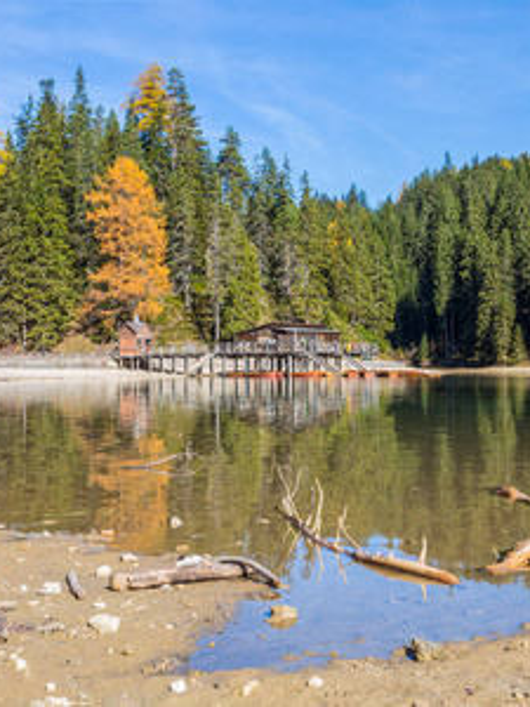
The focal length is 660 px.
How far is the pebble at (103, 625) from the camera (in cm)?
707.4
